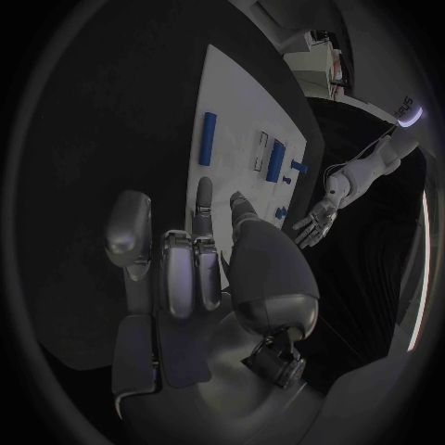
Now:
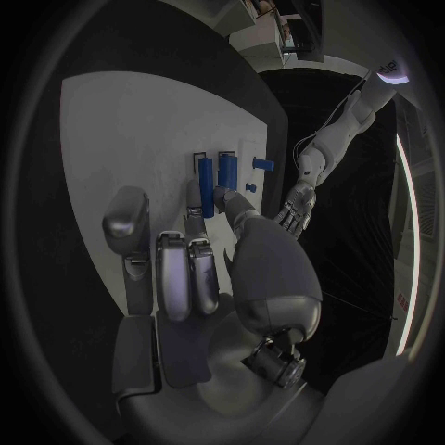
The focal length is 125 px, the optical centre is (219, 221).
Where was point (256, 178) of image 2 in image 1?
[292, 175]
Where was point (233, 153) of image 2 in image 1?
[282, 145]
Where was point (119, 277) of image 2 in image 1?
[196, 181]
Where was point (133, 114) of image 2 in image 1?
[237, 90]
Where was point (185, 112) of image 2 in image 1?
[261, 105]
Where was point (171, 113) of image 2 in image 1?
[254, 102]
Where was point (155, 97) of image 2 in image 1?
[248, 87]
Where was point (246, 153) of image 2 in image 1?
[288, 153]
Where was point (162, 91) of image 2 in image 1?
[252, 86]
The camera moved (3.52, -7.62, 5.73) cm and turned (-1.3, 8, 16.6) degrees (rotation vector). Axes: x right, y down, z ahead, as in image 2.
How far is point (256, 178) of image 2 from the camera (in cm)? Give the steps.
In image 1: (292, 175)
Lens distortion: too large to triangulate
Depth by eye ~ 29.2 cm
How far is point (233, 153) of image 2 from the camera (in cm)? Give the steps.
In image 1: (282, 145)
Lens distortion: too large to triangulate
Depth by eye ~ 16.8 cm
